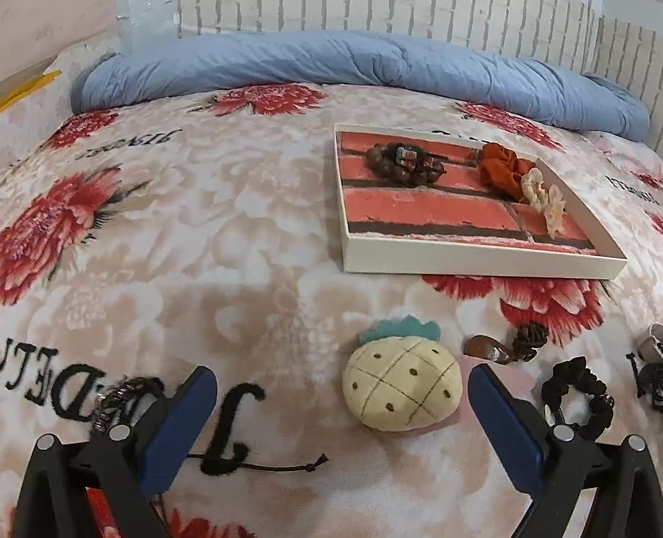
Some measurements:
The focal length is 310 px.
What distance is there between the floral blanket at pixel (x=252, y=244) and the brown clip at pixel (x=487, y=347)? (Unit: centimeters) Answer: 19.7 cm
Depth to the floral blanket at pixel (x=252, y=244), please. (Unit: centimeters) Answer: 24.7 cm
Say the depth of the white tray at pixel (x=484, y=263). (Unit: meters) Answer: 0.222 m
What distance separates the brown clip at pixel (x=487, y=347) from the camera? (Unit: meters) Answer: 0.186 m
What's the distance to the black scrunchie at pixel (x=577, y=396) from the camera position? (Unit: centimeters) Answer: 15.5 cm
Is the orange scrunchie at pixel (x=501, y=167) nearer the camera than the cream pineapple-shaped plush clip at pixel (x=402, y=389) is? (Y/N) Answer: N
